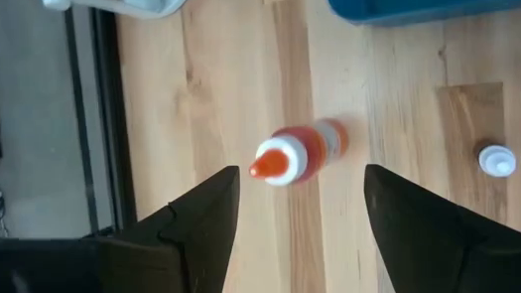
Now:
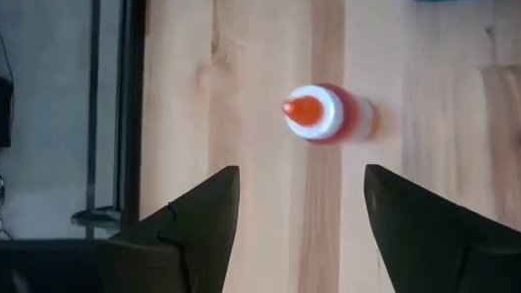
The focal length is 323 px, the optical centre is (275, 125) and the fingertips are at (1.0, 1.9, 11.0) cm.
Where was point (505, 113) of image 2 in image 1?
[458, 129]
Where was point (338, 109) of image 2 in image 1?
[302, 156]
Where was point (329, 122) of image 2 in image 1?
[295, 167]
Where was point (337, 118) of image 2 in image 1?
[302, 165]
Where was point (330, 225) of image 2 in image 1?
[314, 236]
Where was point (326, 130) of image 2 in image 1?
[294, 175]
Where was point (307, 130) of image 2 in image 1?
[276, 179]
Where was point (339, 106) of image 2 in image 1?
[303, 153]
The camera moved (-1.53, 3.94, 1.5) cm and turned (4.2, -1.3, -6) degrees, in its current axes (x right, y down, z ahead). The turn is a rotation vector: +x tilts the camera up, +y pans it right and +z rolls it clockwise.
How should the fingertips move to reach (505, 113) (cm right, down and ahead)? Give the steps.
In image 1: (458, 129)
Lens distortion: small
With the camera's turn undone = (458, 129) rotated by (-4.2, 1.3, 6) degrees = (466, 173)
Disparity in y = 173 - 113 = 60 px
Pixels from centre = 173 - 125 = 48 px
Depth = (focal length × move down - pixels from centre × move ahead) / disparity = (323 × 3.94 - 48 × 1.5) / 60 = (1272.62 - 72) / 60 = 1200.62 / 60 = 20.0 cm
Right of the camera ≈ 14.5 cm
Down from the camera ≈ -0.7 cm
Offset = (right, down, depth) - fingertips = (14.5, -0.7, 20.0) - (1.0, 1.9, 11.0) = (13.5, -2.6, 9.0) cm
Between the fingers? no
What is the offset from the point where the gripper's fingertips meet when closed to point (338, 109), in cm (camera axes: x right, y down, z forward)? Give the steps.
In image 1: (302, 156)
Lens distortion: small
With the camera's turn undone = (302, 156) rotated by (-4.2, 1.3, 6) degrees = (305, 183)
Disparity in y = 183 - 109 = 74 px
Pixels from centre = 183 - 125 = 58 px
Depth = (focal length × move down - pixels from centre × move ahead) / disparity = (323 × 3.94 - 58 × 1.5) / 74 = (1272.62 - 87) / 74 = 1185.62 / 74 = 16.0 cm
Right of the camera = (x - centre x) × depth / focal length = (338 - 275) × 16.0 / 323 = 3.1 cm
Down from the camera = (y - centre y) × depth / focal length = (109 - 125) × 16.0 / 323 = -0.8 cm
Offset = (right, down, depth) - fingertips = (3.1, -0.8, 16.0) - (1.0, 1.9, 11.0) = (2.1, -2.7, 5.0) cm
Between the fingers? no
